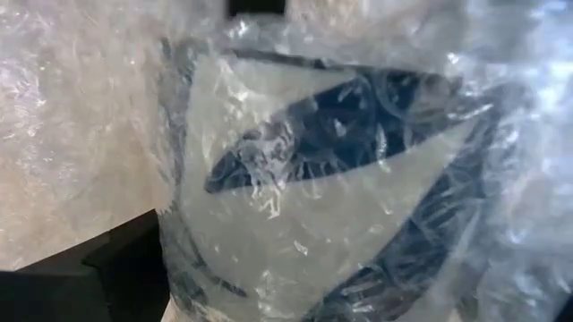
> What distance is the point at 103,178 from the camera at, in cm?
10.3 centimeters
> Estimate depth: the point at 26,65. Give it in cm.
9.4 centimeters
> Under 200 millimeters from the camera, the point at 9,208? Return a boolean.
true
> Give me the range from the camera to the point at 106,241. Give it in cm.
6.7 centimeters
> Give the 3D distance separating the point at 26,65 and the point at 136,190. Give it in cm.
5.3 centimeters
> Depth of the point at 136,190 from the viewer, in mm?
105 millimeters
